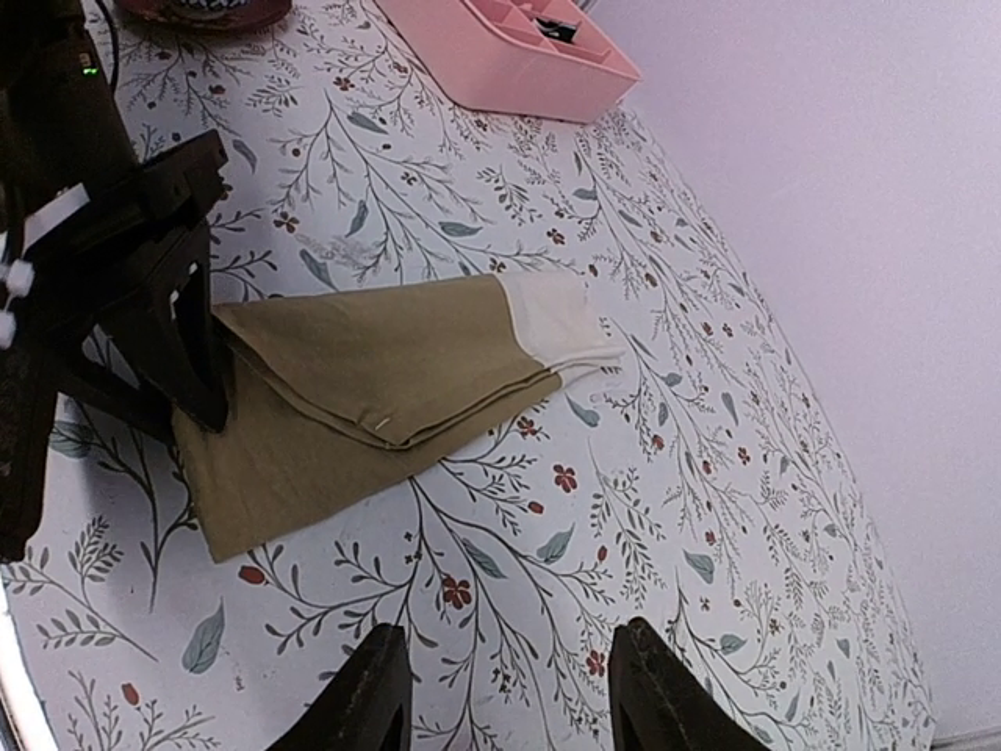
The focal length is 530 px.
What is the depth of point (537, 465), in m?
0.29
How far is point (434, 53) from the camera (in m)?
0.41
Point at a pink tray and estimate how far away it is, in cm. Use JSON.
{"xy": [509, 63], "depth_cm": 38.4}
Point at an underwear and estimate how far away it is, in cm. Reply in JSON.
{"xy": [360, 384], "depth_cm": 24.0}
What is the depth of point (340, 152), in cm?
32.0
